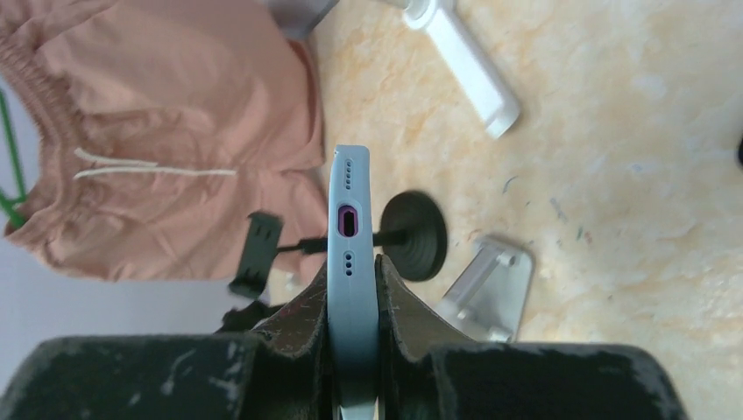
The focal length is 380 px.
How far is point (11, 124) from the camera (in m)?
0.470
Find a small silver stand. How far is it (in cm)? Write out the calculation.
Position in the image: (481, 305)
Endpoints: (463, 273), (523, 309)
Size in the image = sqrt((523 - 463)^2 + (309 - 273)^2) = 70 px
Physical size: about 6.6 cm
Distance from the camera = focal length * physical size / size in the image = 380 * 6.6 / 70 = 35.8 cm
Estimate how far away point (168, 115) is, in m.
0.514
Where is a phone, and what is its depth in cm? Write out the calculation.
Position in the image: (351, 279)
Endpoints: (327, 283), (375, 280)
Size in the image = sqrt((375 - 327)^2 + (283 - 280)^2) = 48 px
Physical size: about 1.2 cm
Distance from the camera = focal length * physical size / size in the image = 380 * 1.2 / 48 = 9.5 cm
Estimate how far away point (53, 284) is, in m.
0.715
